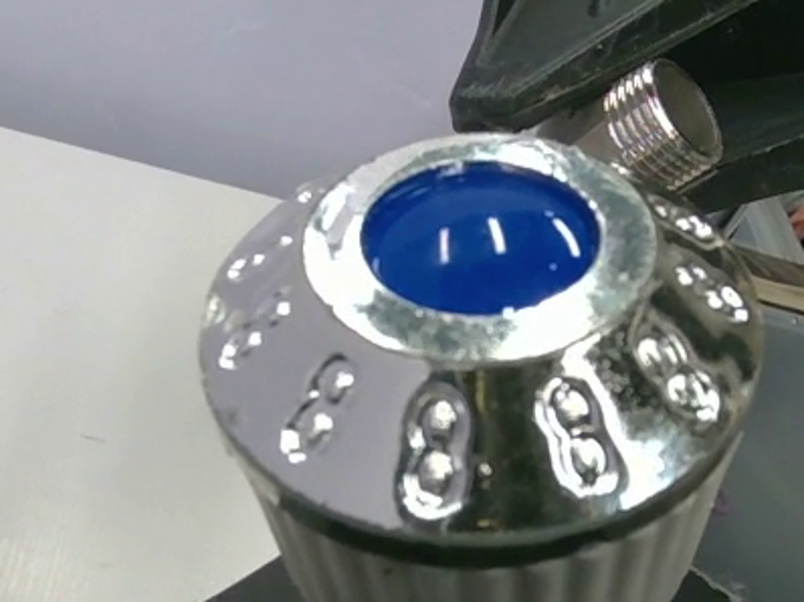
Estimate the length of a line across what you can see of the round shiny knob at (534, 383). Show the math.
Actual size ≈ 3.8 cm
Opposite edges: (268, 518), (741, 279)
Apparent size = √((741 - 268)² + (518 - 279)²) = 530 px
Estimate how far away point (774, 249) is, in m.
1.171
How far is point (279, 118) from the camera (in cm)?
80.6
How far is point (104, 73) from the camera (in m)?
0.755
